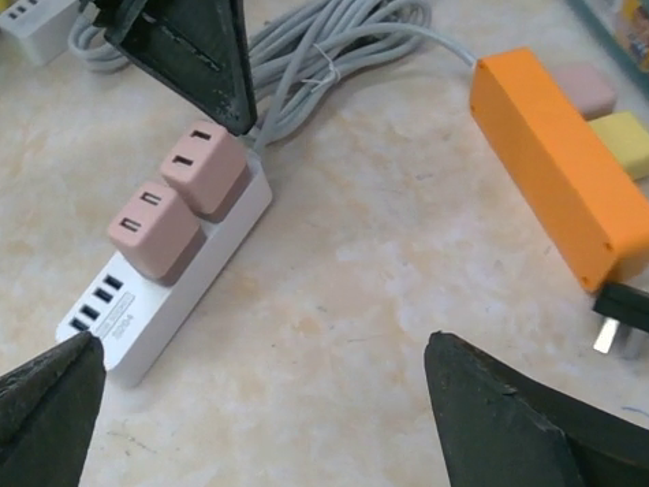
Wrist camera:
Input: Would the fingers be to the left of the plug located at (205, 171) in this picture? True or false?
Output: false
Input: Is it more than 0.29 metres in a straight line from the gripper's fingertips to the white power strip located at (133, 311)? True or false?
Output: false
Input: To place the plug at the white power strip, would a person move it down or up in the picture?
Output: down
